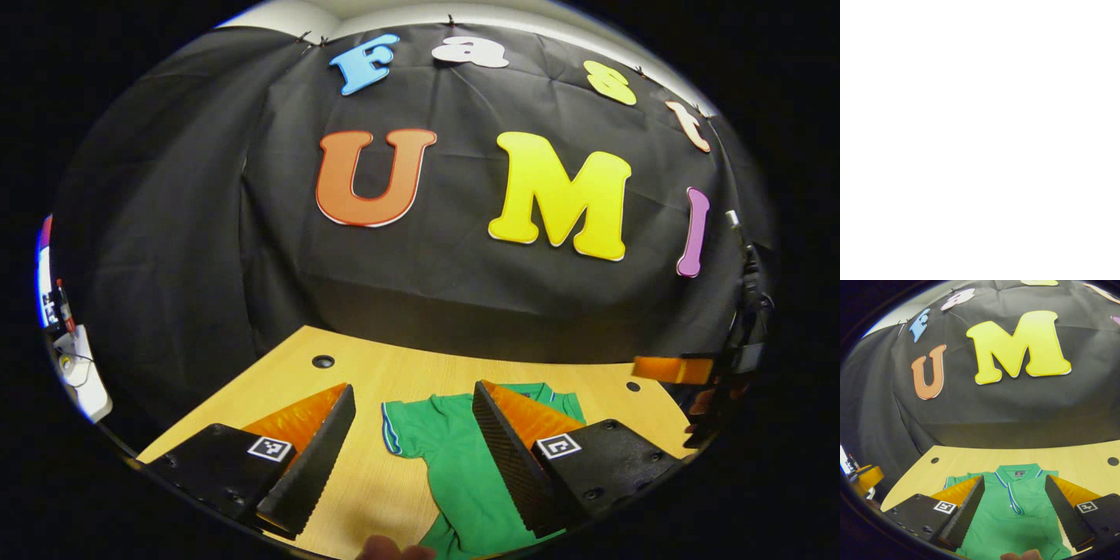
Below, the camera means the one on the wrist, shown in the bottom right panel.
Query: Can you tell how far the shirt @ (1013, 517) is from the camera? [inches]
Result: Close to 9.2 in.
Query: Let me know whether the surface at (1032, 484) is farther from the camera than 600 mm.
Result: Nope
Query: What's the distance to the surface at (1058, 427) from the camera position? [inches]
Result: I'd estimate 15.6 in.
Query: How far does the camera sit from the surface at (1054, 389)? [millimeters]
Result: 339 mm from the camera.
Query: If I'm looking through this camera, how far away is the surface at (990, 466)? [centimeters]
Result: Roughly 48.8 cm.
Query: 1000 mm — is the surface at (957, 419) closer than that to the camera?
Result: Yep
